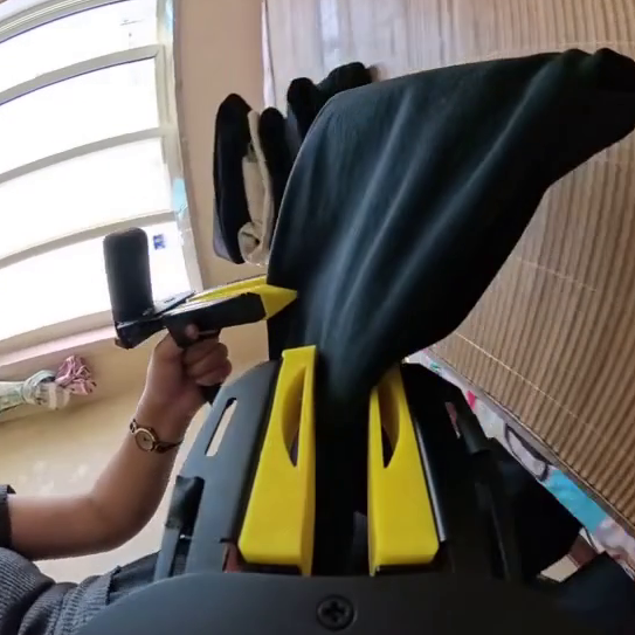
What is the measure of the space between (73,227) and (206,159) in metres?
0.83

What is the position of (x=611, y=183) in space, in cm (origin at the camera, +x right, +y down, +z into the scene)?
(21.1, -10.8, 17.2)

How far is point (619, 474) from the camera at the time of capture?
0.17 metres

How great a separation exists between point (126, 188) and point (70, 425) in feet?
4.27

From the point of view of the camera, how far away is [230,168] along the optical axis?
690 mm

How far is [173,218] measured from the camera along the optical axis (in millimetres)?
1603

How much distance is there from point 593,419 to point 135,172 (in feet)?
6.35

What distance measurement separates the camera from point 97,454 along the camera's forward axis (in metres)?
1.31

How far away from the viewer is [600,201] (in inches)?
7.29

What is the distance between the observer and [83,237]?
1521mm

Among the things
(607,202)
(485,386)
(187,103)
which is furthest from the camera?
(187,103)

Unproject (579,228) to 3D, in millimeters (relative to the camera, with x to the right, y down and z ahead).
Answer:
(208, -79, 209)

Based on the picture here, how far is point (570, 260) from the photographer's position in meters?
0.22

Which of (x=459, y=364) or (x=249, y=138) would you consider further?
(x=249, y=138)

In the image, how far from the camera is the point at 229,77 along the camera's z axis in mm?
1253

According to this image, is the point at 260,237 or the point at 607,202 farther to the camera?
the point at 260,237

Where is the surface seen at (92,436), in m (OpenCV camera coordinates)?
(-1.181, 0.577, 1.406)

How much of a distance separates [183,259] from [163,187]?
0.39 m

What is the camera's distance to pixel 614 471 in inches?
7.05

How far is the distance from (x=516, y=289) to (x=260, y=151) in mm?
589

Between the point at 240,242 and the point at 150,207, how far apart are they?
1.16 m

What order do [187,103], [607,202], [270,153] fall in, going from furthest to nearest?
[187,103], [270,153], [607,202]

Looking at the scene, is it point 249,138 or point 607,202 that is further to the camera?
point 249,138
